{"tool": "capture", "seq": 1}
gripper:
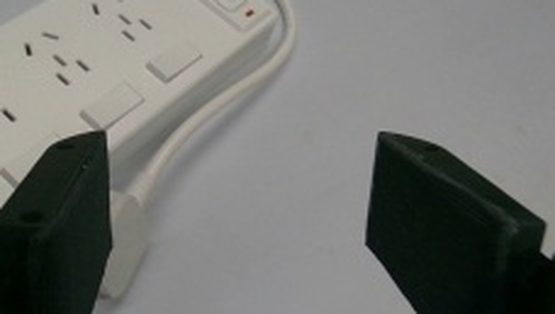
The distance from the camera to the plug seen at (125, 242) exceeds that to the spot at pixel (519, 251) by 13cm.
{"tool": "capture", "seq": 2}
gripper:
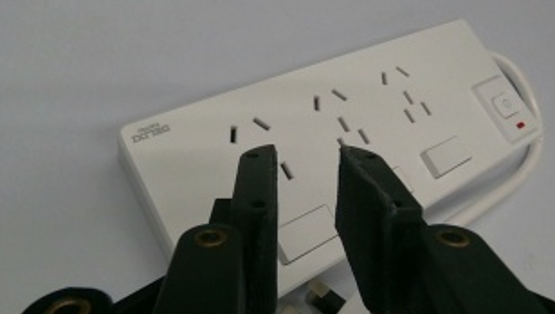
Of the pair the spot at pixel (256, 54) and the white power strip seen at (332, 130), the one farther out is the spot at pixel (256, 54).
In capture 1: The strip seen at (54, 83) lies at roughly 23cm from the camera.
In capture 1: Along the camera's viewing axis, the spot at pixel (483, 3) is 42cm out.
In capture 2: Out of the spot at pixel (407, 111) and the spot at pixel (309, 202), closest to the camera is the spot at pixel (309, 202).
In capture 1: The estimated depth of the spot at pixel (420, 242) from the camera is 10cm.
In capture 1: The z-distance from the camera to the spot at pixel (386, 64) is 35cm.
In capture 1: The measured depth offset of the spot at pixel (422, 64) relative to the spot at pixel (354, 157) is 6cm.
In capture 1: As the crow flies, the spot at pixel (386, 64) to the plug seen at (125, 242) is 21cm.
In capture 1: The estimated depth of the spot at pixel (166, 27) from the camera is 27cm.
